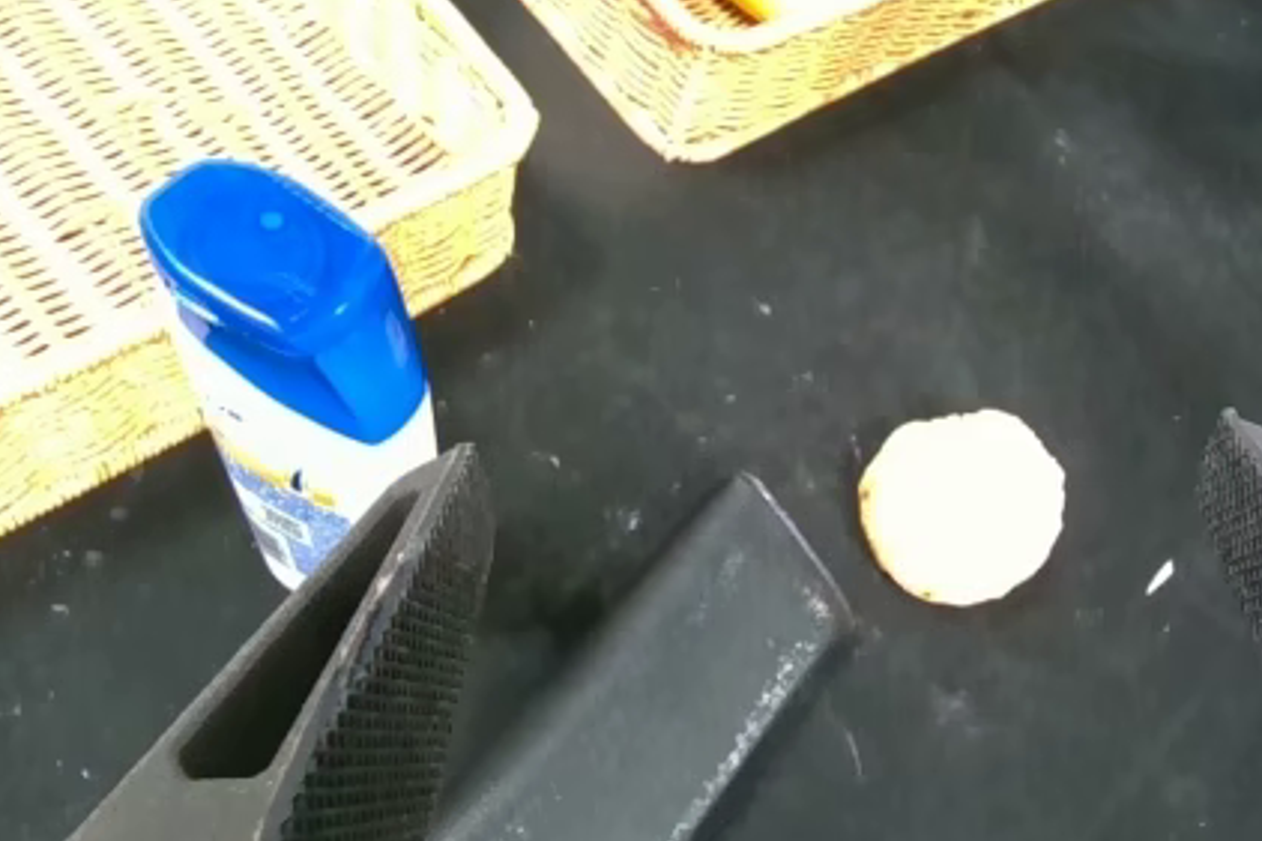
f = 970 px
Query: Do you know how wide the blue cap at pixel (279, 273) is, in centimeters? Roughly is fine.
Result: Approximately 4 cm.
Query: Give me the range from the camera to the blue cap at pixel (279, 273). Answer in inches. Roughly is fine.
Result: Depth: 7 in.
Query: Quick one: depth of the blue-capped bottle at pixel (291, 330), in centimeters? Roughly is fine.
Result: It's 18 cm away.
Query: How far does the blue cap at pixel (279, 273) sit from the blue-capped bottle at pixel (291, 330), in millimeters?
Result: 11 mm
